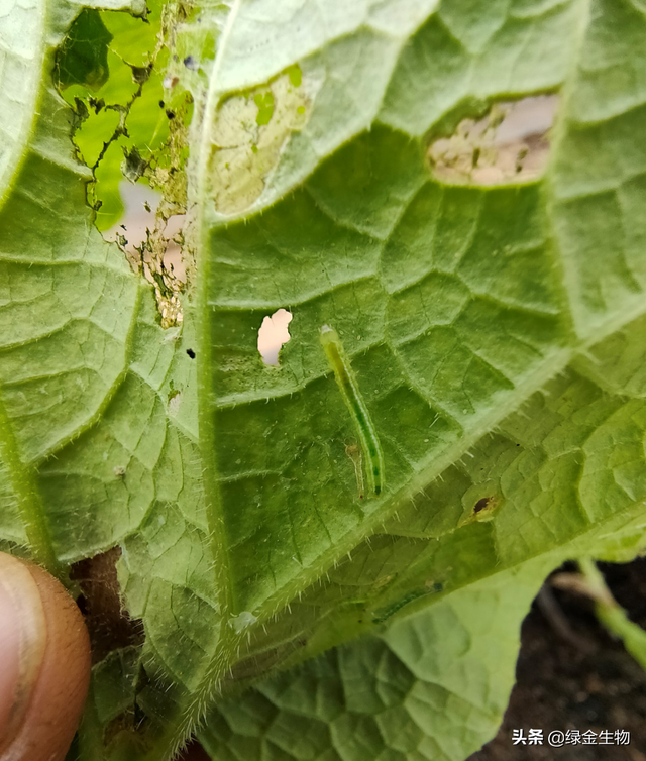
Query: Checking: how far is the caterpillar body segment at column 355, row 406 from my camera right now?
[A] 19 mm
[B] 77 mm
[C] 38 mm
Result: [B]
Query: What distance is pixel column 140, row 274 from the camera at?
[A] 157 mm
[B] 80 mm
[C] 310 mm
[D] 612 mm
Result: [B]
Query: Give me the direct distance from pixel column 350, row 311 to the caterpillar body segment at column 355, row 406.
Result: 10 mm
Query: So how far away from us is pixel column 350, row 311 in this picture?
[A] 76 mm
[B] 52 mm
Result: [A]
Query: Please report the distance between the lens and pixel column 459, row 571.
[A] 287 mm
[B] 495 mm
[C] 167 mm
[D] 97 mm
Result: [D]
Query: Length of the straight line joining pixel column 538, row 541 and pixel column 459, row 571?
Result: 11 mm
